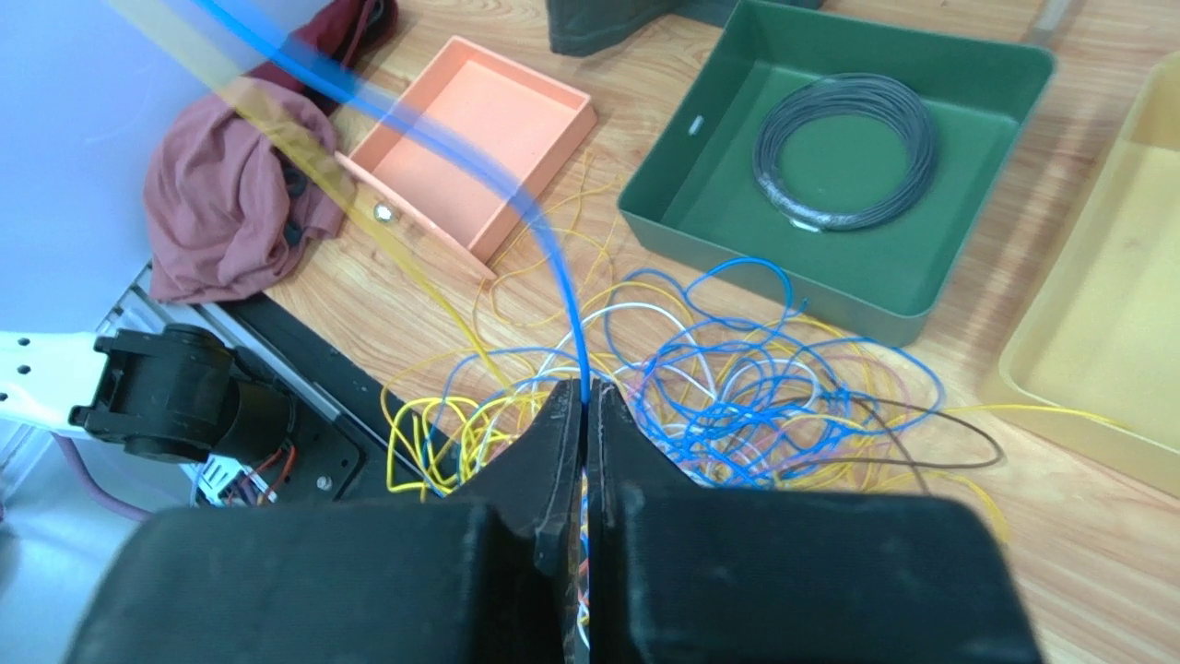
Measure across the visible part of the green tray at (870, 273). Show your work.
Actual size ≈ 20.0 cm
Edges: (699, 74), (977, 216)
Size in the image = √((977 - 699)² + (216 - 74)²) = 312 px
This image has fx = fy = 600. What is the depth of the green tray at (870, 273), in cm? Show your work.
Distance from the camera = focal length · actual size / size in the image = 600 · 20.0 / 312 = 38.5 cm
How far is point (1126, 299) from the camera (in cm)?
32.9
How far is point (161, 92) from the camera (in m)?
0.599
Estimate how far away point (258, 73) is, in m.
0.614
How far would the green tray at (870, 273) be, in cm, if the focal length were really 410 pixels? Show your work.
Distance from the camera = focal length · actual size / size in the image = 410 · 20.0 / 312 = 26.3 cm
